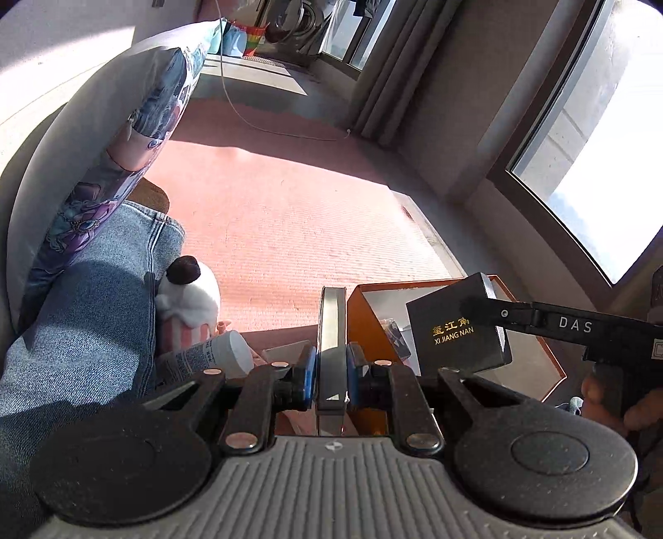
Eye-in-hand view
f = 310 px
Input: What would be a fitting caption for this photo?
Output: A black gripper works beside an open box and a plush toy in a sunny room.
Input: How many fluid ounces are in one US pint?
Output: There are 16 US fluid ounces in one US pint.
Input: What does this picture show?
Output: It shows a view from just behind a black gripper, looking over a pink mat, an open box, a plush toy and some denim beside a bright window.
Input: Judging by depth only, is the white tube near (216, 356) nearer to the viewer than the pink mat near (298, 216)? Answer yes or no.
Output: Yes.
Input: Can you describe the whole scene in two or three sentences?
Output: A black gripper with two jaws reaches into a sunlit room with a window and a grey curtain on the right. A pink mat covers much of the surface ahead, with an open box holding a black packet nearby. On the left are blue denim, a cushion with a colourful pattern and a white plush toy with a black patch.
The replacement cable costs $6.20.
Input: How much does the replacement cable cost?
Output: The replacement cable costs $6.20.
